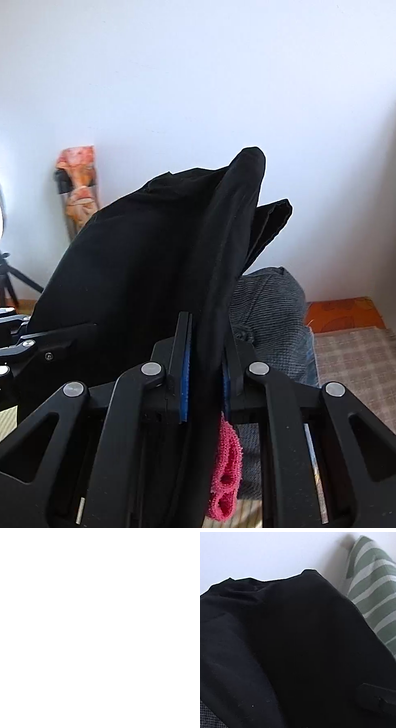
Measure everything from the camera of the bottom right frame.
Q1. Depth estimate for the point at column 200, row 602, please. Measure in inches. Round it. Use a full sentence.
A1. The z-distance from the camera to the point at column 200, row 602 is 6 in.

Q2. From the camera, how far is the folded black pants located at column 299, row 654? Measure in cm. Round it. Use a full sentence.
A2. The estimated depth of the folded black pants located at column 299, row 654 from the camera is 16 cm.

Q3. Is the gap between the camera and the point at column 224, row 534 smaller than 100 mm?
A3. No

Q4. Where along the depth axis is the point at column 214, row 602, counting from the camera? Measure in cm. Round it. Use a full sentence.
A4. The distance between the lens and the point at column 214, row 602 is 15 cm.

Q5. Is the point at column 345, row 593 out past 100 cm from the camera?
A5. No

